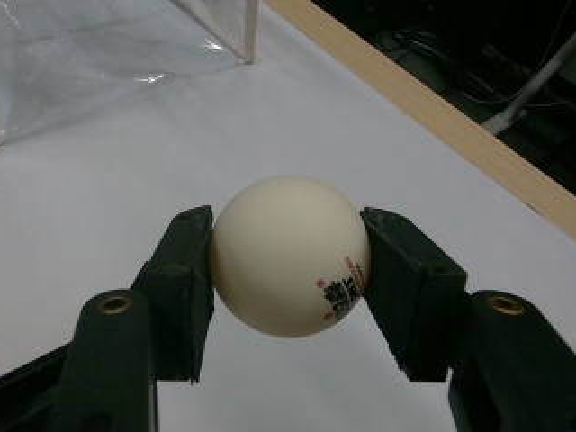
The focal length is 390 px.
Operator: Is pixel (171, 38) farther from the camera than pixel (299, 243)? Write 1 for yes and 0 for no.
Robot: 1
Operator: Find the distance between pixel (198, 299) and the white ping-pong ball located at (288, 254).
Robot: about 2.0 cm
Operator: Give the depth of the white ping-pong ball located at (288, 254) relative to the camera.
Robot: about 8.0 cm
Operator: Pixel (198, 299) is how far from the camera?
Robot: about 7.7 cm
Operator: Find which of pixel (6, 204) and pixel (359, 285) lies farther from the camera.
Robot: pixel (6, 204)
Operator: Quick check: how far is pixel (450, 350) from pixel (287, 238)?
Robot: about 3.8 cm
